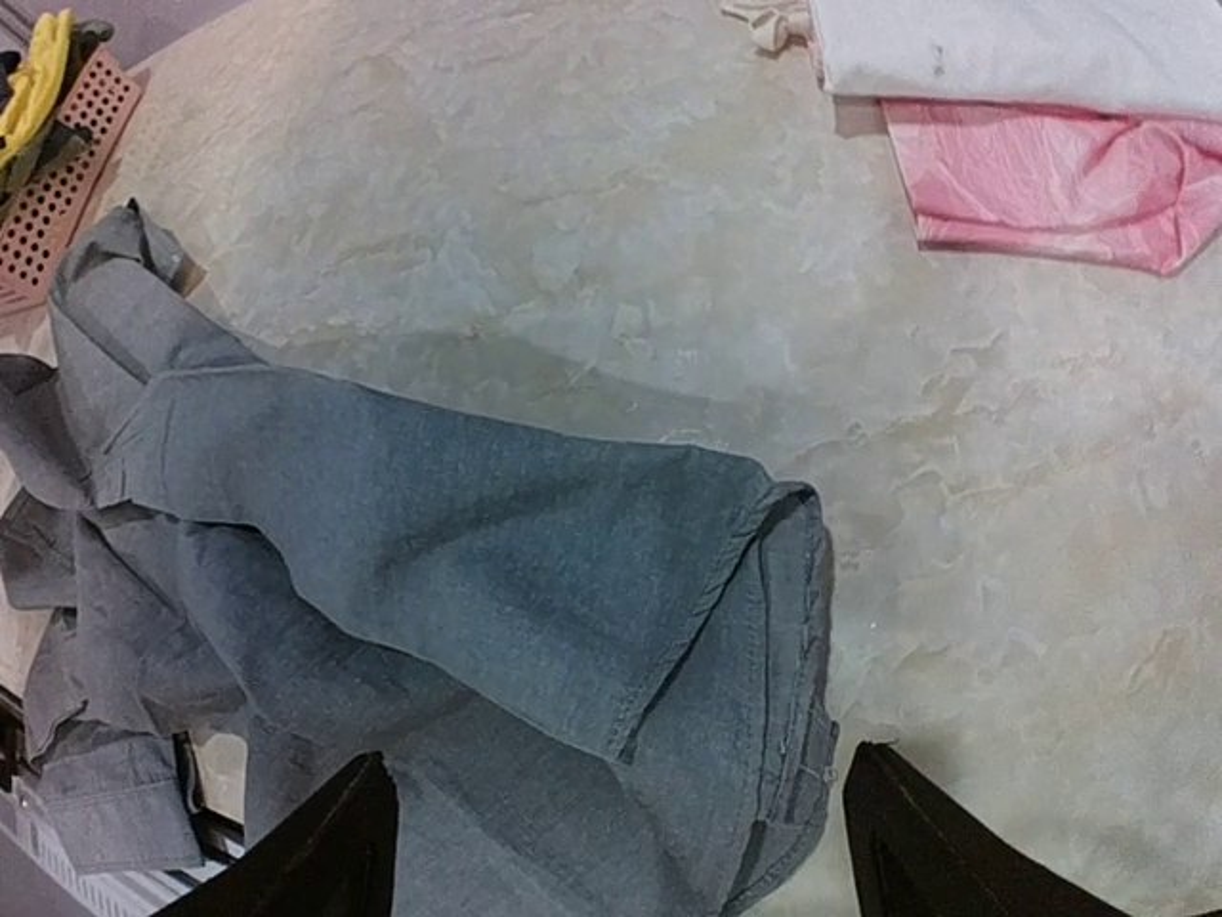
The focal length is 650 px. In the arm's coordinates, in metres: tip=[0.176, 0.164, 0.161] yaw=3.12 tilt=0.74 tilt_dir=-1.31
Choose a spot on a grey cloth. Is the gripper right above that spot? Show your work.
Grey cloth: at (569, 629)
Spot straight below the gripper: (700, 716)
Gap right in the image ≈ -0.038 m
Gap up in the image ≈ 0.027 m
Image right, in the arm's axes = (cos(yaw), sin(yaw)) = (cos(3.12), sin(3.12)) = (-1.000, 0.022)
Image up, in the arm's axes = (-sin(yaw), cos(yaw)) = (-0.022, -1.000)
Move = gap right × image right + gap up × image up = -0.038 × (-1.000, 0.022) + 0.027 × (-0.022, -1.000) = (0.037, -0.028) m
Target = tip + move = (0.176, 0.164) + (0.037, -0.028) = (0.213, 0.136) m
Distance to move = √(0.037² + (-0.028)²) = 0.046 m
Lined up (within 0.02 m)? 0.046 ≥ 0.02, so no
